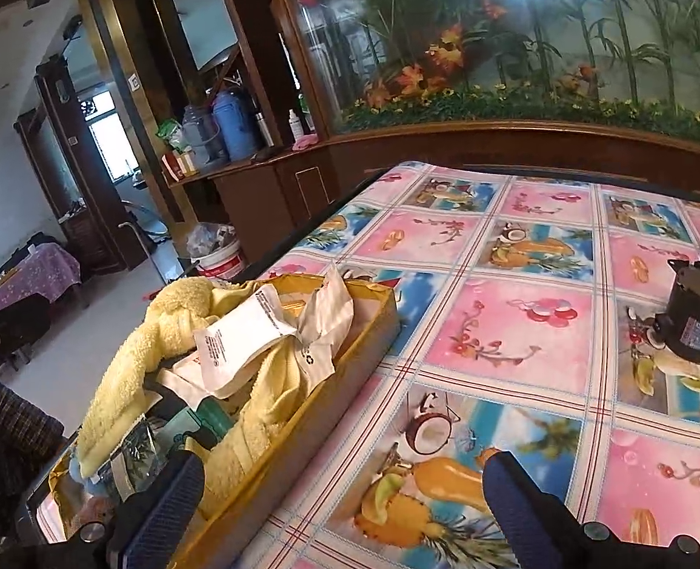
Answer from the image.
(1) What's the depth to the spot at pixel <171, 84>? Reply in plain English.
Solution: Depth: 72.1 in.
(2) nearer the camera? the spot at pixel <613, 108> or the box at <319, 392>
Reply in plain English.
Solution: The nearer one is the box at <319, 392>.
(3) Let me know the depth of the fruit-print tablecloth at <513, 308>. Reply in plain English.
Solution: 12.1 in from the camera.
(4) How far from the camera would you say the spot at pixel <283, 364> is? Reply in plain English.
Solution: About 9.4 in.
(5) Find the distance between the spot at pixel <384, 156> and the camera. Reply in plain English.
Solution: 56.0 in, roughly.
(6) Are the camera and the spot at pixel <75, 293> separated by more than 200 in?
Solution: No.
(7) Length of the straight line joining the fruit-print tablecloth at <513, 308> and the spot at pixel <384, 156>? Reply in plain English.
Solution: About 48.6 in, straight-line.
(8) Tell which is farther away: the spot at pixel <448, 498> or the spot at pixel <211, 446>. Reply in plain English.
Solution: The spot at pixel <211, 446>.
